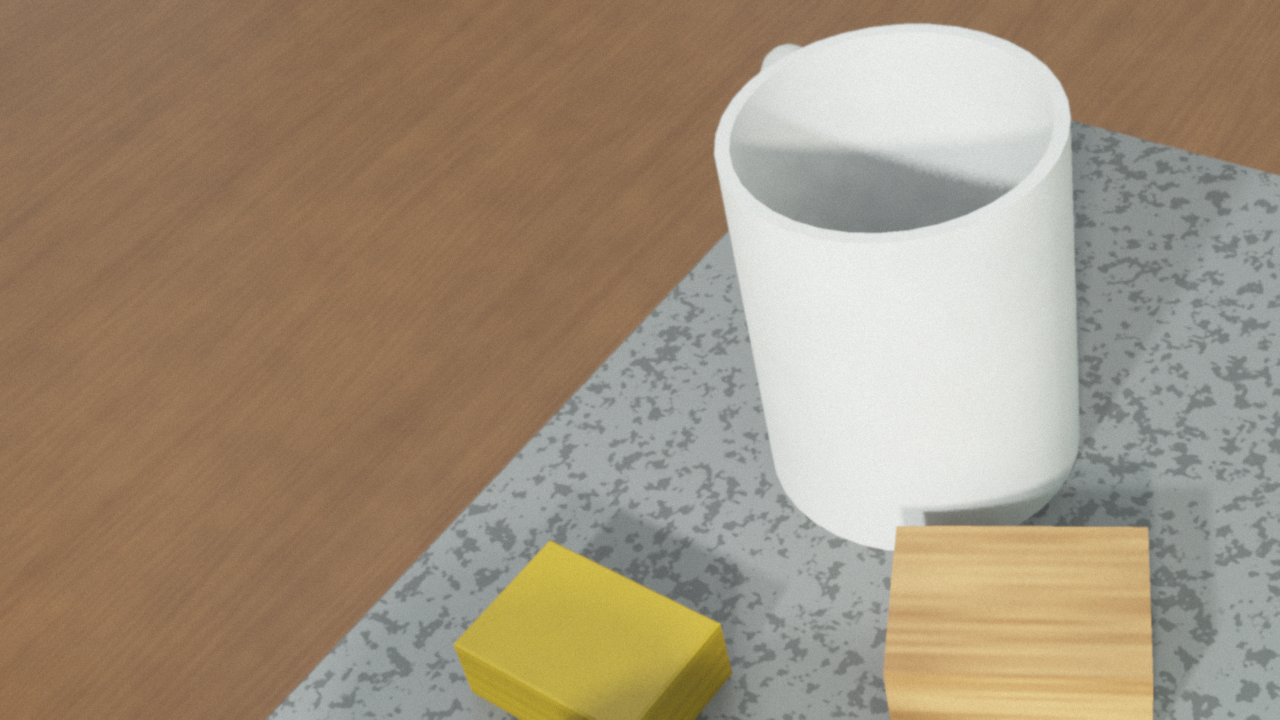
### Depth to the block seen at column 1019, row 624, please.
38.6 cm

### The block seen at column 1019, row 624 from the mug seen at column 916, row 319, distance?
6.5 cm

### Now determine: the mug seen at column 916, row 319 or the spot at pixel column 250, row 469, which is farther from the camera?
The spot at pixel column 250, row 469

